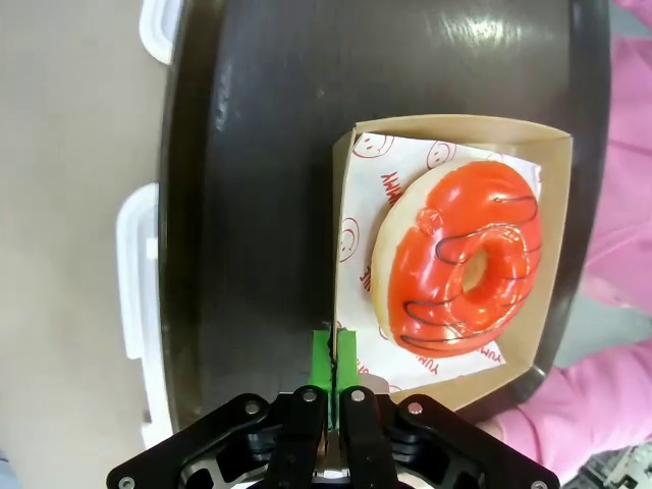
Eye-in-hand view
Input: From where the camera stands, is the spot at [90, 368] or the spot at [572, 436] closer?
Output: the spot at [572, 436]
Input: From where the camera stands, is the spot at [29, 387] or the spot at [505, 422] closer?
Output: the spot at [505, 422]
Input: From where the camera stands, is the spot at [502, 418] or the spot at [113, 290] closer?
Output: the spot at [502, 418]
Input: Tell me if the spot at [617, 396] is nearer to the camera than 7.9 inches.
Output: nope
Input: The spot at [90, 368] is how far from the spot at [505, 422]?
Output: 16.8 inches
